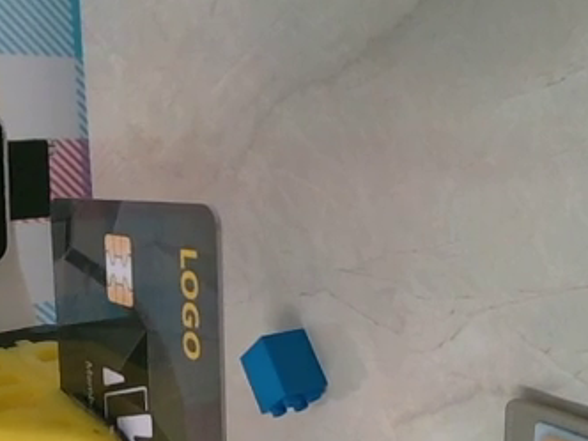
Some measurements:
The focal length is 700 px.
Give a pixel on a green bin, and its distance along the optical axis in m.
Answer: I can't see the green bin here.
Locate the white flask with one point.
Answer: This image doesn't seem to have a white flask in it.
